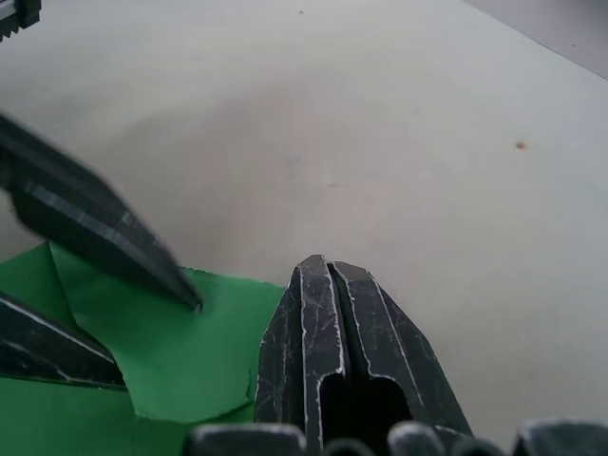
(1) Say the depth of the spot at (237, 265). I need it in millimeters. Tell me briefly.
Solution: The depth of the spot at (237, 265) is 116 mm.
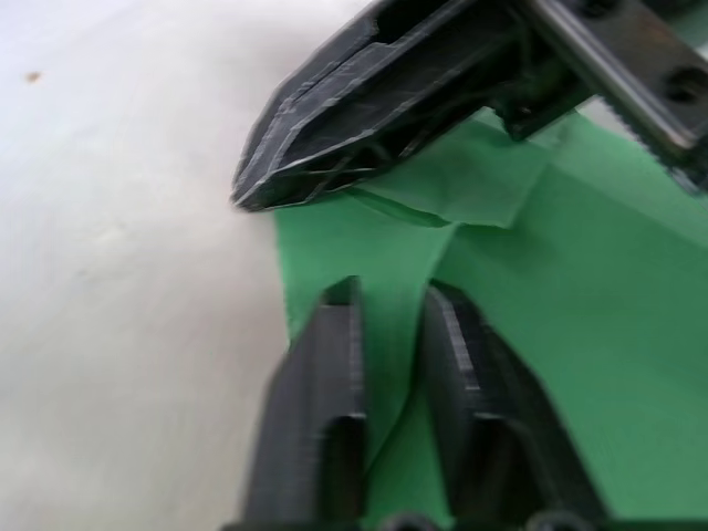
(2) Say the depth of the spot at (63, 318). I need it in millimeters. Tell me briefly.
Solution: The depth of the spot at (63, 318) is 93 mm.
